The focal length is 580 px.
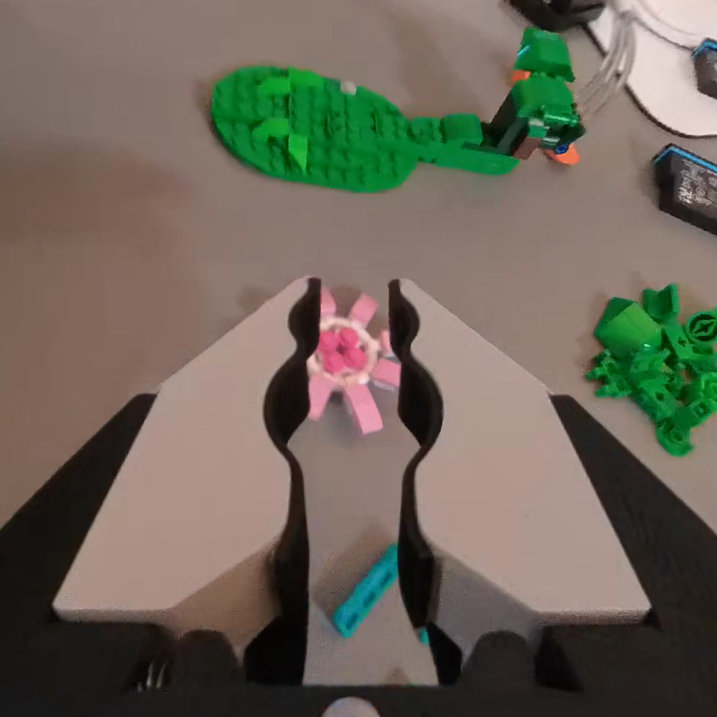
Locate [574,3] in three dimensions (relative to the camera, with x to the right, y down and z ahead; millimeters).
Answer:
(129, -213, 335)

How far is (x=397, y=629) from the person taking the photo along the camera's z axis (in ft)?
0.59

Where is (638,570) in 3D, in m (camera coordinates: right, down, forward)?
(0.033, 0.025, 0.069)

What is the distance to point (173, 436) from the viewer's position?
87mm

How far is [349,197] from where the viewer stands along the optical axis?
24.9 cm

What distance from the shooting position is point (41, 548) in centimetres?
7.2

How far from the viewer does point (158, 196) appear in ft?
0.72

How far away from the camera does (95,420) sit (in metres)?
0.18

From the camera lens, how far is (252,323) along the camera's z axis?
0.11m

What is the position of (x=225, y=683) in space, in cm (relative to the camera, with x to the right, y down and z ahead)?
(-1.3, 3.2, 5.8)

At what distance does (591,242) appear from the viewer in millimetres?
281

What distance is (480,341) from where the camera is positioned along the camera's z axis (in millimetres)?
109
